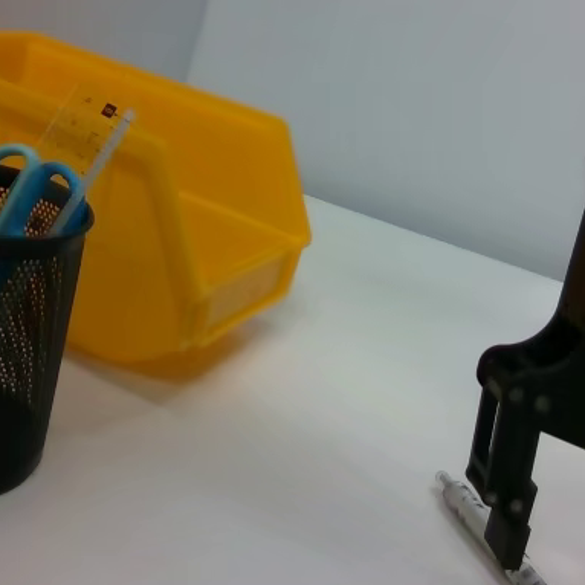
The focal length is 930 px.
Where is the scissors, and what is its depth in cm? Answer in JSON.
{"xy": [35, 176], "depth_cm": 35.2}
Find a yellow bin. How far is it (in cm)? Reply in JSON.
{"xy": [177, 226], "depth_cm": 41.4}
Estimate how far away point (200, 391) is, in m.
0.462
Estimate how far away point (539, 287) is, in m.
0.770
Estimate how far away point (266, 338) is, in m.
0.542
